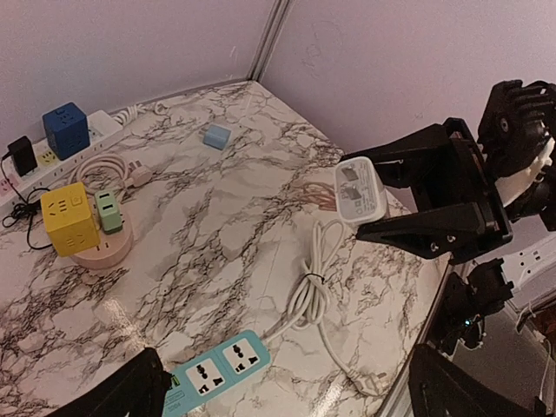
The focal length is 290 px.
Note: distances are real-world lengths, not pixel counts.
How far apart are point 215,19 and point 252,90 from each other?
225 mm

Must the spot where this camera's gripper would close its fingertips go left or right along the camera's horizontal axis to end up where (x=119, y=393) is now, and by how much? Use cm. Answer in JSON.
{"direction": "left", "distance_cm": 4.7}

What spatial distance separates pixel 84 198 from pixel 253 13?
60.2cm

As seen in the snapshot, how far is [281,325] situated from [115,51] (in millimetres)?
559

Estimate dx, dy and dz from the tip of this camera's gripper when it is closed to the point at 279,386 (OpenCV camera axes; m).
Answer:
(-0.006, 0.164, 0.236)

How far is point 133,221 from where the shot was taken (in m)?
0.393

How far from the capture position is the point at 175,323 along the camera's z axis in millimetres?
333

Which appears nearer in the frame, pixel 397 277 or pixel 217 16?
pixel 397 277

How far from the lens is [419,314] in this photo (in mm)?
478

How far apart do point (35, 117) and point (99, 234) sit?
11.79 inches

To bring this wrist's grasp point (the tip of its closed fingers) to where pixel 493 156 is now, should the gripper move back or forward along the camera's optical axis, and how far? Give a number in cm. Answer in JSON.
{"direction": "forward", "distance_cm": 5.2}

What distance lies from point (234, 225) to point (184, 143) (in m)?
0.201

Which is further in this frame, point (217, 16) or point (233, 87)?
point (233, 87)

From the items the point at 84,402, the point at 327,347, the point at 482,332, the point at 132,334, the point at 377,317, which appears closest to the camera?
the point at 84,402

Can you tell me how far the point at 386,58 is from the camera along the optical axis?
0.574 meters

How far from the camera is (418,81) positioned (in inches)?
21.81

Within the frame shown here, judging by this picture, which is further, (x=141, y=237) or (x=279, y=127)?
(x=279, y=127)

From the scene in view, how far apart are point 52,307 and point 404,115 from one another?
74.4 cm

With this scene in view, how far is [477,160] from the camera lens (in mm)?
173

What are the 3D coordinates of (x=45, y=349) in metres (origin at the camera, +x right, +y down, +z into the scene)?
(-0.281, 0.160, 0.242)

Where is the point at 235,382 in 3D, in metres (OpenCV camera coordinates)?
(-0.053, 0.187, 0.288)

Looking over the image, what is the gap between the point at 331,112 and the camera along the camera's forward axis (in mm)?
728

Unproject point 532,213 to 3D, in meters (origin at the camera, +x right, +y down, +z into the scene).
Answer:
(0.219, -0.001, 0.195)

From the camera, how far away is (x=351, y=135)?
0.722m

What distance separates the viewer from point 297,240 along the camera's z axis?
0.484 m

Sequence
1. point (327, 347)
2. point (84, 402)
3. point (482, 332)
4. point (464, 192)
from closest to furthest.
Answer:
point (84, 402), point (464, 192), point (327, 347), point (482, 332)

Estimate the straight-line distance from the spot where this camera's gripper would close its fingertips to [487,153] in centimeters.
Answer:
16.7
